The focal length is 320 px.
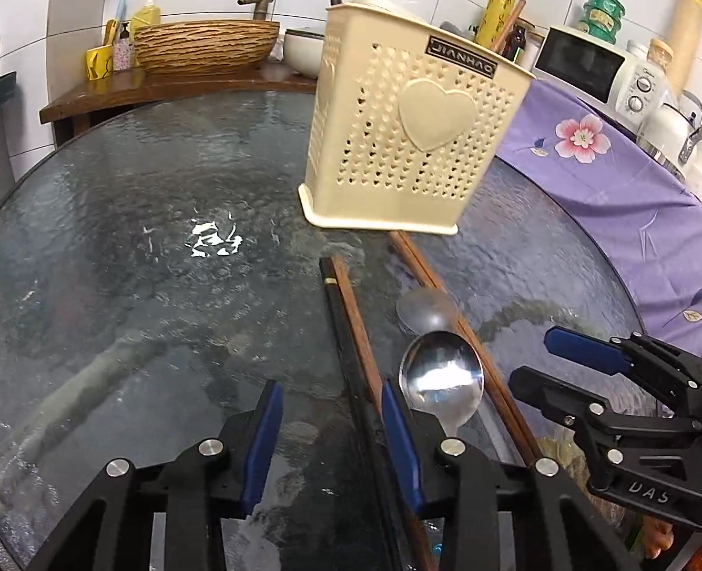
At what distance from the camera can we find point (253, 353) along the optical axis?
15.1 centimetres

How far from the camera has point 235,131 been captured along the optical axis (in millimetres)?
347

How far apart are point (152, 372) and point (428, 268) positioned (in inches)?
7.18

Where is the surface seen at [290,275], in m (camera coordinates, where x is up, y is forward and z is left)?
(0.006, 0.194, 0.037)

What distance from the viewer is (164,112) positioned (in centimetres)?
37.7

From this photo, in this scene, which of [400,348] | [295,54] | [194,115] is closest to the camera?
[400,348]

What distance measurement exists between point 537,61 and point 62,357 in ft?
4.32

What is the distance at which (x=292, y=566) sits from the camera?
0.284ft

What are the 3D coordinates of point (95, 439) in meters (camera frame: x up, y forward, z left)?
(-0.066, 0.096, 0.111)

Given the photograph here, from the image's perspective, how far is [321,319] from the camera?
17.6 centimetres

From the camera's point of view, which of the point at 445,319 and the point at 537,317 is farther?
the point at 537,317

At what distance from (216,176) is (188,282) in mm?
136

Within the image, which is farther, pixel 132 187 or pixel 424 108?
pixel 132 187

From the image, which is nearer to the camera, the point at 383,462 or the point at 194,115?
the point at 383,462

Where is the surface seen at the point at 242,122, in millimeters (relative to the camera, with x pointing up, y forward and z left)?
(221, 376, 141)

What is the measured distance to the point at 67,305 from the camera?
13.5 centimetres

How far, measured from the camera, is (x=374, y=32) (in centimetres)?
13.6

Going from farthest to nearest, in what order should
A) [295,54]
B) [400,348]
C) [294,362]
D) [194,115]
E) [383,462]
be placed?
[295,54], [194,115], [400,348], [294,362], [383,462]

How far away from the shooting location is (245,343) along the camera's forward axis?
154mm

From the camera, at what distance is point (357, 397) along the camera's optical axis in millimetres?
144

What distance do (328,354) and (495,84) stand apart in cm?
20.3

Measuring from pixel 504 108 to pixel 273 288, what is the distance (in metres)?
0.20

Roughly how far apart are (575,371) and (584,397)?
11.7 centimetres
